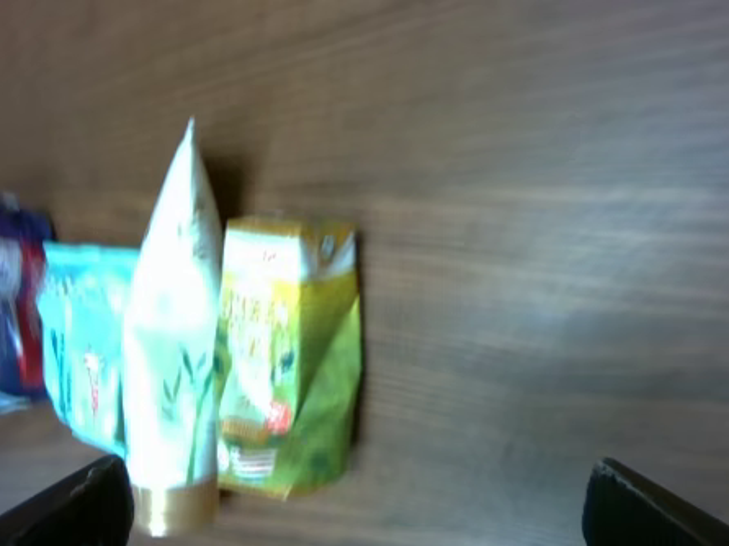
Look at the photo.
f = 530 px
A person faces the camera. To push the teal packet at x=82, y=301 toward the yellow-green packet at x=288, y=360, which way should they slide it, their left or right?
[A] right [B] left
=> B
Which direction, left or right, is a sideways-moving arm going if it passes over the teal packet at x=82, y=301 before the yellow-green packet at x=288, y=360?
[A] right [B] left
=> A
